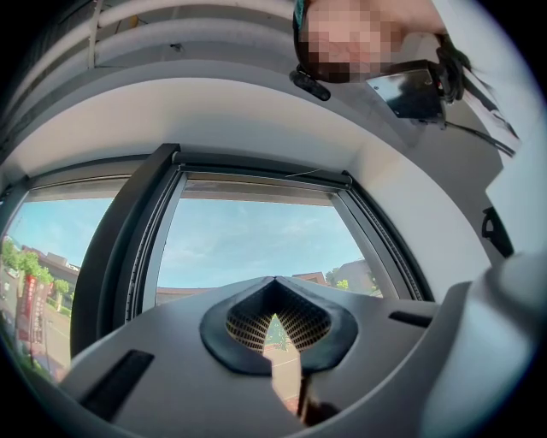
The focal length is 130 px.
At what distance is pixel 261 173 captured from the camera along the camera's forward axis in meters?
0.452

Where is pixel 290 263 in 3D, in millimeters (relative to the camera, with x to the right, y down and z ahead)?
(65, 169, 460)

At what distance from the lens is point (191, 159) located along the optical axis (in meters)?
0.370

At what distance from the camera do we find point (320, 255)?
519mm

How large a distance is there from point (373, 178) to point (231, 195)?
0.689m

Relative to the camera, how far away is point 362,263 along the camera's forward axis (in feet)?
1.853

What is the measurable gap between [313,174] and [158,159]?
1.899ft

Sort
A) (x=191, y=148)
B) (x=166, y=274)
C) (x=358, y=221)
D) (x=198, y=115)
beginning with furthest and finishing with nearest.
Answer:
1. (x=358, y=221)
2. (x=191, y=148)
3. (x=198, y=115)
4. (x=166, y=274)

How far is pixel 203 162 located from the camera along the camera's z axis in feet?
1.260

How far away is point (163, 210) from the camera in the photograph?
275 millimetres

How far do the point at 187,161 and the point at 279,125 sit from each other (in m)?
0.359

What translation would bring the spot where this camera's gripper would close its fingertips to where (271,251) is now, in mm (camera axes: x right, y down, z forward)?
(-12, 72, 349)

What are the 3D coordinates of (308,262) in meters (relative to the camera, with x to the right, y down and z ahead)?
(0.144, 0.177, 0.485)

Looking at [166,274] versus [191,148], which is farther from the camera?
[191,148]

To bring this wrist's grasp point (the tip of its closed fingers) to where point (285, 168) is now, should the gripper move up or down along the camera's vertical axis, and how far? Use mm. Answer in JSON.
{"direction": "up", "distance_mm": 247}

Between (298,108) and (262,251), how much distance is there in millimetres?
550

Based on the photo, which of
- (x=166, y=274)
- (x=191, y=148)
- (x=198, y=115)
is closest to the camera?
(x=166, y=274)

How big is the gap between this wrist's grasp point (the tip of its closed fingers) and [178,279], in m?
0.349

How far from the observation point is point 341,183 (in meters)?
0.608

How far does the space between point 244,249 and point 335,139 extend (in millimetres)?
622

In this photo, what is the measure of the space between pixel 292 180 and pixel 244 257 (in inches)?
13.17

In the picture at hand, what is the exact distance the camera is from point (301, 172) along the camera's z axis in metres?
0.507

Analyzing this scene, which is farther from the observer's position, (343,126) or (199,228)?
(343,126)

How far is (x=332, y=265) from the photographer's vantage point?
0.508 metres

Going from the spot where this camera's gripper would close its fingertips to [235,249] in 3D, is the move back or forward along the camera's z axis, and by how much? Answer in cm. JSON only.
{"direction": "forward", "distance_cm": 30.9}

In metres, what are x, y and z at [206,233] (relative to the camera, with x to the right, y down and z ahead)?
(-0.224, 0.053, 0.408)

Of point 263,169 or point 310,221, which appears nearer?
point 263,169
